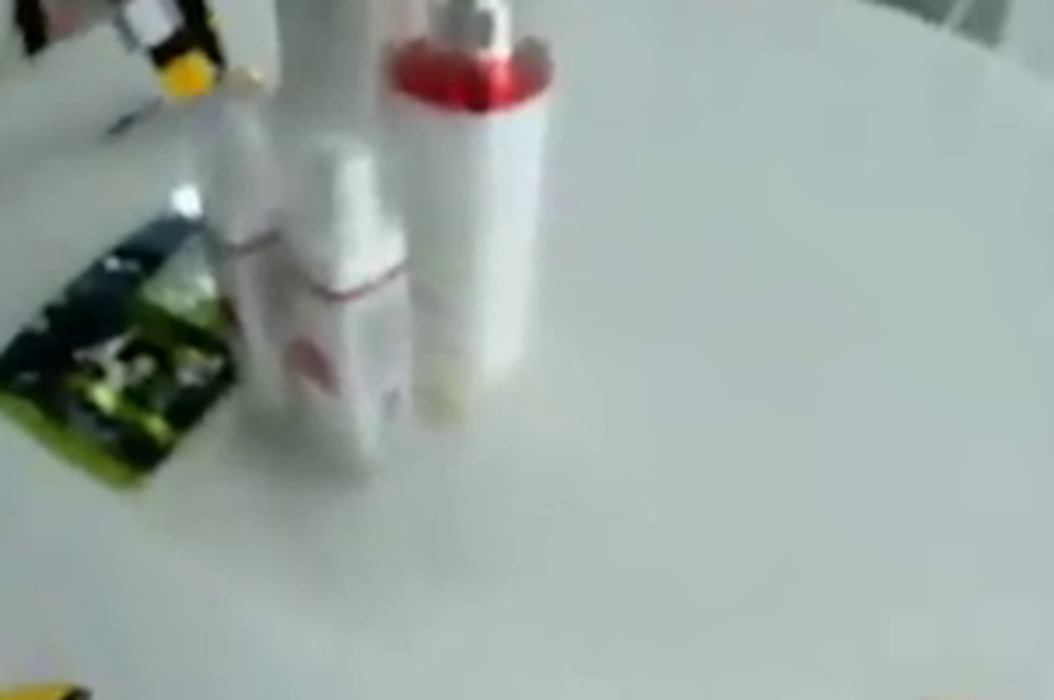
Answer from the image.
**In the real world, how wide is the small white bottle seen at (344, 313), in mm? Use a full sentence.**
Edge to edge, the small white bottle seen at (344, 313) spans 33mm.

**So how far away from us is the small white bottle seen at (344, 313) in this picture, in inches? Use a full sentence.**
From the viewpoint of this photo, the small white bottle seen at (344, 313) is 7.6in away.

